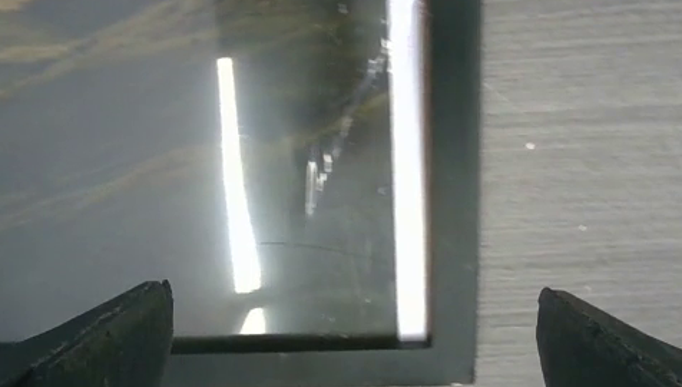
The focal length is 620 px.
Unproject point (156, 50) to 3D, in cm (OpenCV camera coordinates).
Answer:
(-7.5, -5.8, 25.7)

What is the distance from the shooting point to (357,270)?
0.282 m

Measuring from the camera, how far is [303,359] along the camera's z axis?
11.17 inches

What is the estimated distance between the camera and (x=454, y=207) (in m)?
0.270

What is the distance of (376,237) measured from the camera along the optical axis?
0.277 m

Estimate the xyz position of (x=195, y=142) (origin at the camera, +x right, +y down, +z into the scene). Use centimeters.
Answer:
(-6.2, -2.1, 26.9)

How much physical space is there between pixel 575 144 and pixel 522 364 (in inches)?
4.35

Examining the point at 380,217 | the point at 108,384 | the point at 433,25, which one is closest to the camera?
the point at 108,384

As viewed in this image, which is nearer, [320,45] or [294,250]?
[320,45]

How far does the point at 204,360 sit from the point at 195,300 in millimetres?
28

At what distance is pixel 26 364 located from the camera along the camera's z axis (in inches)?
3.60

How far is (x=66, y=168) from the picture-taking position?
0.276m

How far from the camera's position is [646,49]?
0.801 ft

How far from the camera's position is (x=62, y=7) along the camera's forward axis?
10.02 inches

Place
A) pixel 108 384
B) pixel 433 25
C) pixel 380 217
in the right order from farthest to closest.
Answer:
pixel 380 217 > pixel 433 25 > pixel 108 384

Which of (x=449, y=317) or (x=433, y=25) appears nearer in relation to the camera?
(x=433, y=25)

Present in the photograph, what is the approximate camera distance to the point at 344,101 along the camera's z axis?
259 millimetres

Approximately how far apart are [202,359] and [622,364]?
0.744ft

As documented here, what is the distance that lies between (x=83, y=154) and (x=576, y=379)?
0.228 meters

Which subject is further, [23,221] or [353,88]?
[23,221]

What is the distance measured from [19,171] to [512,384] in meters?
0.250

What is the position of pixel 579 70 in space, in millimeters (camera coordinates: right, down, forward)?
(97, -49, 249)

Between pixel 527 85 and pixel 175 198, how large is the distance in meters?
0.159
